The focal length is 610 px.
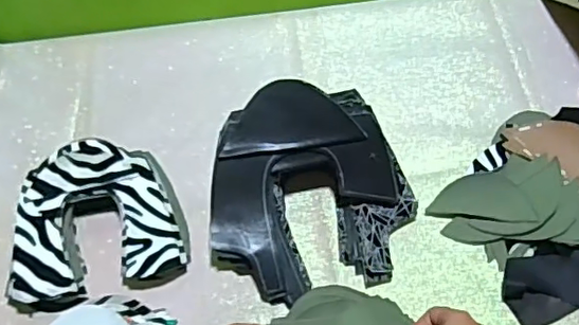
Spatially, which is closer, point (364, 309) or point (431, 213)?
point (364, 309)

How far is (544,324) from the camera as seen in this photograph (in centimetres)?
55.9

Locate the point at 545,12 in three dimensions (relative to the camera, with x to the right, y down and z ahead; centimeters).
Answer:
(33.4, -19.8, 75.2)

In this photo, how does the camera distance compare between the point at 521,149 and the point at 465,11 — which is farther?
the point at 465,11

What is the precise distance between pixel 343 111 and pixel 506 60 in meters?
0.264

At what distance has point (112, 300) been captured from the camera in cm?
60.8

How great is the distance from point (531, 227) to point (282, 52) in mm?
378

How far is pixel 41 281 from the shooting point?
2.046 feet

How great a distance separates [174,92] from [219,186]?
211mm

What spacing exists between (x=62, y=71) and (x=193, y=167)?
0.217 m

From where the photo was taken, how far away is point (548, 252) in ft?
1.912

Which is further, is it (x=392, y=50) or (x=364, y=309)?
(x=392, y=50)

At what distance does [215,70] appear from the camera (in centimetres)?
78.1

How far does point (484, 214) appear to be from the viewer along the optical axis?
61.0 centimetres

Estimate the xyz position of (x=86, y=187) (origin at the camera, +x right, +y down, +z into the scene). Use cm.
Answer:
(-19.8, 2.5, 64.5)

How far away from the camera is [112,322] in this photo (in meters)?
0.575

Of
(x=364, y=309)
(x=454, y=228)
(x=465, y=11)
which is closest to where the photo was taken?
(x=364, y=309)

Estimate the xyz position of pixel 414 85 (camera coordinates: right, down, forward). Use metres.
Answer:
(0.153, -0.094, 0.724)

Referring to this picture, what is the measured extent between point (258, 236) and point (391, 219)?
13.5 cm

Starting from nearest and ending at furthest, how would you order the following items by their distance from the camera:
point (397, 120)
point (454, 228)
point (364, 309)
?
point (364, 309)
point (454, 228)
point (397, 120)

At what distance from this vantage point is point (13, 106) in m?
0.764

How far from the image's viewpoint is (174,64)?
79.1 cm

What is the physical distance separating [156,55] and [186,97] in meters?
0.077
